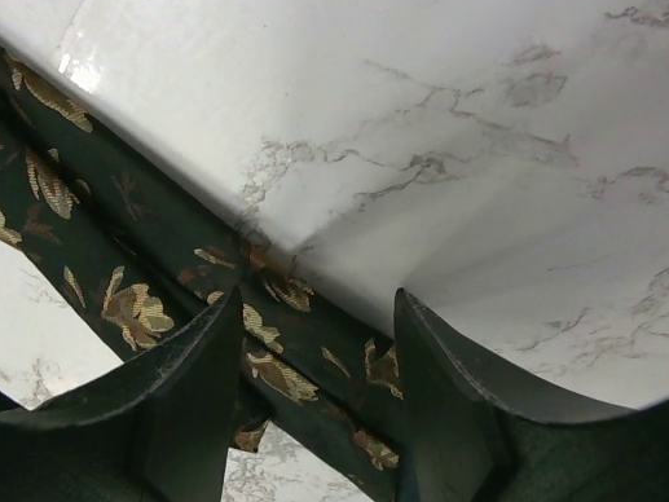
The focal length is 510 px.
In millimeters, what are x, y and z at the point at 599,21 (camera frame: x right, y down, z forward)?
(51, -44, 96)

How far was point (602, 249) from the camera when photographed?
126mm

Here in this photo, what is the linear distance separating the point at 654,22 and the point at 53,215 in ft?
0.514

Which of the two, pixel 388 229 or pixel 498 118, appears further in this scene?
pixel 388 229

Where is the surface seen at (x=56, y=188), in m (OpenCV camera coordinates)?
(-0.080, -0.018, 0.143)

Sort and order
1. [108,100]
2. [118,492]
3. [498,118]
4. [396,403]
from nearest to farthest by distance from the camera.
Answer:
[118,492]
[498,118]
[108,100]
[396,403]

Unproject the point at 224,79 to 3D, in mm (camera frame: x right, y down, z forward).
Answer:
(-27, -42, 121)

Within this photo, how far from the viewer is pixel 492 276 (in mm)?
139

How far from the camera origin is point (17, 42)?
128 millimetres

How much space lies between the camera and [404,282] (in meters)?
0.147

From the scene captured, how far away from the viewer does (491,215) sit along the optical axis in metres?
0.127

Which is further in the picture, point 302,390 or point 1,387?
point 1,387

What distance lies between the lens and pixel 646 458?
4.0 cm

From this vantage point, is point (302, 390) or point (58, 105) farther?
point (302, 390)

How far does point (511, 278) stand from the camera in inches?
5.43

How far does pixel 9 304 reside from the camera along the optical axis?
204mm

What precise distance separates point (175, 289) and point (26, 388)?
5.58 inches

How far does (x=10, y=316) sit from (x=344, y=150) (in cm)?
17.1

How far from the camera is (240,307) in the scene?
145 mm

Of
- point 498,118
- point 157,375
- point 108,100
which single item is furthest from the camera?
point 108,100

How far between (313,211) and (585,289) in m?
0.075

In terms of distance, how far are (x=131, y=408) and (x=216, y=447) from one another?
0.046 meters

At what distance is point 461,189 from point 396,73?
0.033 meters
